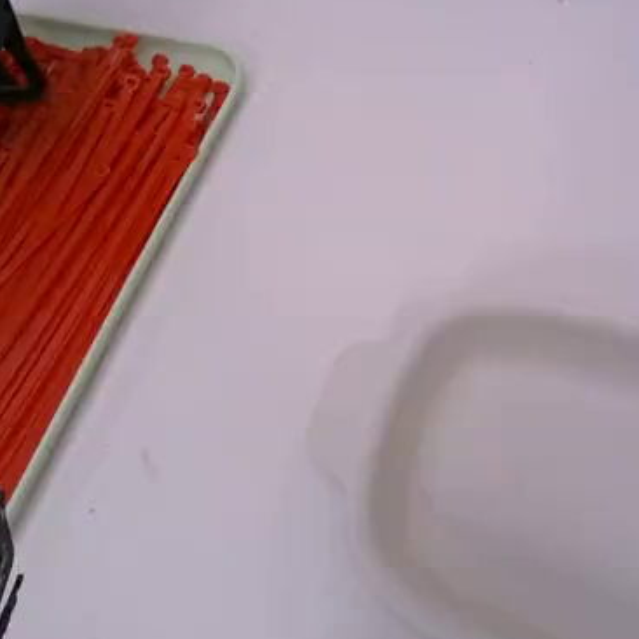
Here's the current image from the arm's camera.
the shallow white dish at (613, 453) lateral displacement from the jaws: 12.1 centimeters right
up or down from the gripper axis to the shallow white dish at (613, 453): down
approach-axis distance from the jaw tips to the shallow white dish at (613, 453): 16.5 centimeters
